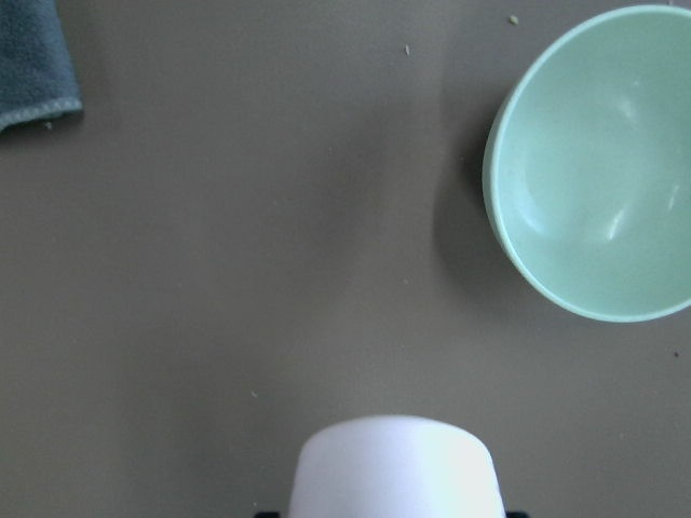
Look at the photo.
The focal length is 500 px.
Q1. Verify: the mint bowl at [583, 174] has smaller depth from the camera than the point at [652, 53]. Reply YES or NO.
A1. NO

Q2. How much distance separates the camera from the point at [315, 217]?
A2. It's about 26.1 centimeters away.

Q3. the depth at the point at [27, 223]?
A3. Depth: 24.9 centimeters.

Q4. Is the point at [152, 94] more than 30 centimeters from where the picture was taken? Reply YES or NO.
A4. NO

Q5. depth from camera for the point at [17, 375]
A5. Maybe 26.2 centimeters.

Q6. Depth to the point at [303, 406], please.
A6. Roughly 27.9 centimeters from the viewpoint.

